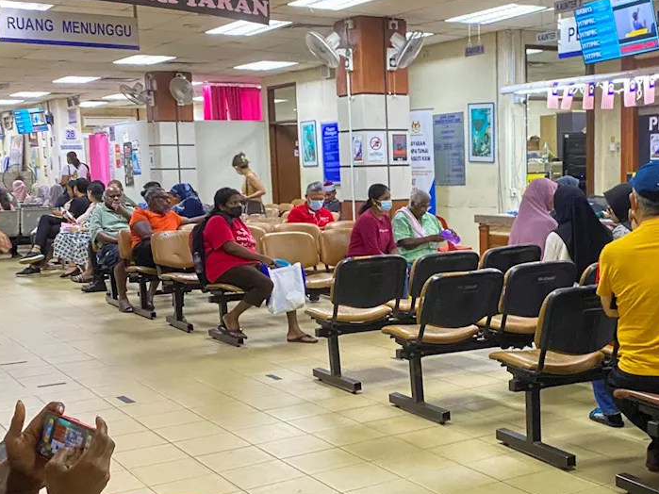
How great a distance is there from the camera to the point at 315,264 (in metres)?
8.19

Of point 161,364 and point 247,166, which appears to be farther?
point 247,166

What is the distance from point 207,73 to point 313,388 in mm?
11241

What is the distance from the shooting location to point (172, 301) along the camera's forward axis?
9861mm

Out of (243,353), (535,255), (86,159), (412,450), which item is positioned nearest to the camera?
(412,450)

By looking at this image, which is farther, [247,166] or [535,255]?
[247,166]

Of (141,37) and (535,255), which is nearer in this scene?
(535,255)

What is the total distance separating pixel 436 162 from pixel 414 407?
8.59 meters

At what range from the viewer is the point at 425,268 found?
546 centimetres

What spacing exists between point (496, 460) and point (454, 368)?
1973 millimetres

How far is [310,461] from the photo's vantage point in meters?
4.30

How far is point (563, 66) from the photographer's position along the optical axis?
48.4 ft

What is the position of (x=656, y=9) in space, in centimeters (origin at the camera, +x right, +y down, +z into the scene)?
(320, -233, 783)

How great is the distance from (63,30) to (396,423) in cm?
516

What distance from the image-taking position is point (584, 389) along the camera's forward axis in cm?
541

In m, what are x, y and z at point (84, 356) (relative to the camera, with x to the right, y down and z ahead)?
(-1.98, 0.89, 7.14)

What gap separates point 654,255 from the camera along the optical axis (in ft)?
10.9

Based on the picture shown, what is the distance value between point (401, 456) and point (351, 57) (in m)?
7.02

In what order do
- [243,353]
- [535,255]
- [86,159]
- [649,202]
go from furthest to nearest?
[86,159] → [243,353] → [535,255] → [649,202]

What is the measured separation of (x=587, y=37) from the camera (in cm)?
769

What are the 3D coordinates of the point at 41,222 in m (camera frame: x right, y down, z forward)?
(-4.30, -0.37, 13.20)

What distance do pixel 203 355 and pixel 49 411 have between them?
210 inches

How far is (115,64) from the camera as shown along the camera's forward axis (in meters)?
14.4
